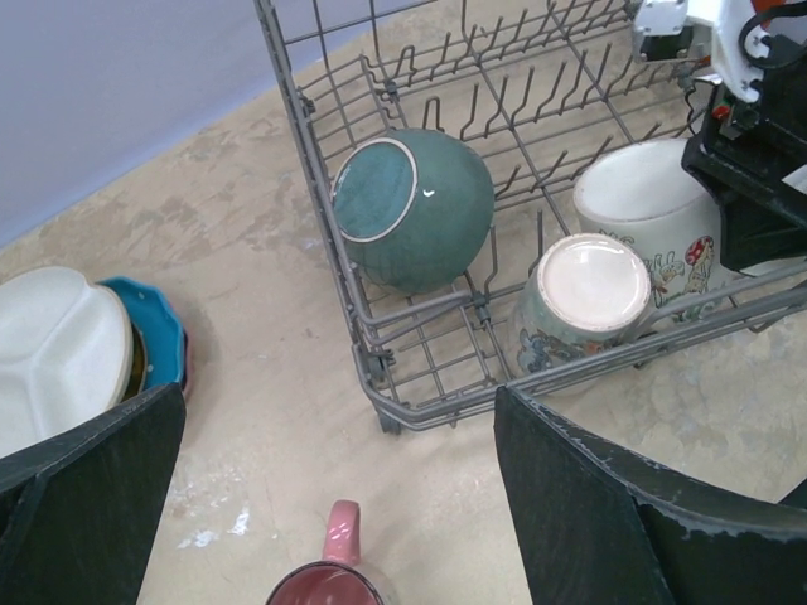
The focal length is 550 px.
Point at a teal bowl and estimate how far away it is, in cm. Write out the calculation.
Pixel: (415, 208)
Edges: (391, 130), (442, 287)
Apparent size = √((442 − 391)² + (287 − 130)²) = 165 px
Physical size ≈ 14.1 cm
Distance from the camera = focal length × physical size / apparent size = 550 × 14.1 / 165 = 47.0 cm
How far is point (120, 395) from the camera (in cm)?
48.4
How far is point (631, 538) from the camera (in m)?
0.073
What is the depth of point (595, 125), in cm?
61.8
